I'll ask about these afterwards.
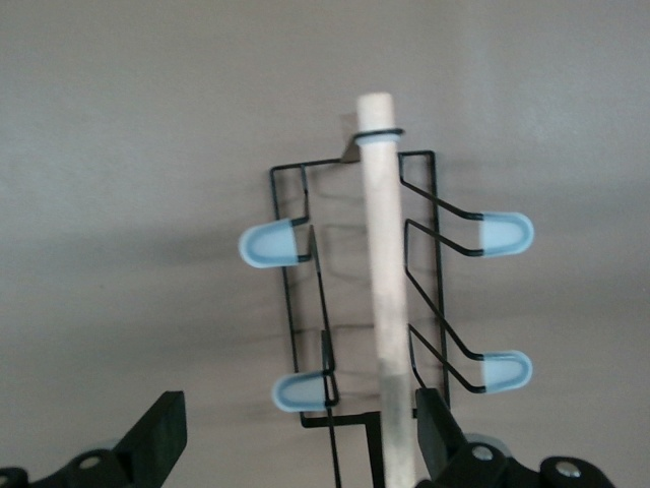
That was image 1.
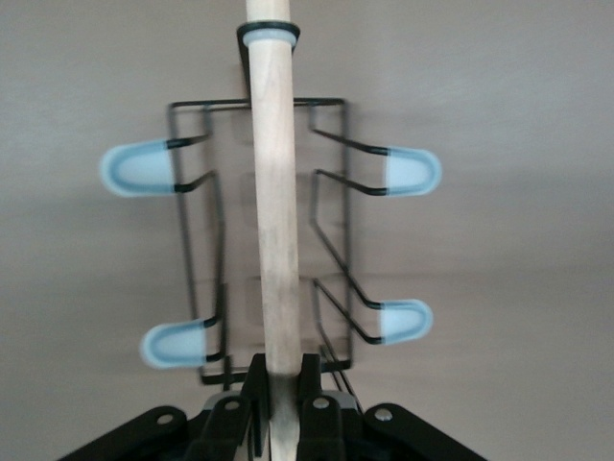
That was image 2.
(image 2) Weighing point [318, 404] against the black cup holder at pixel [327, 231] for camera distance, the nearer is point [318, 404].
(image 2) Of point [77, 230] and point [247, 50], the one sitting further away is point [77, 230].
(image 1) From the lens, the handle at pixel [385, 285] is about 15 centimetres away.
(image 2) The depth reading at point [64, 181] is 30 centimetres.
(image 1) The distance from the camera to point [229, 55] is 31 centimetres.
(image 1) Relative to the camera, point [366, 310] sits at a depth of 34 centimetres.
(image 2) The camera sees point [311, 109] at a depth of 29 centimetres.
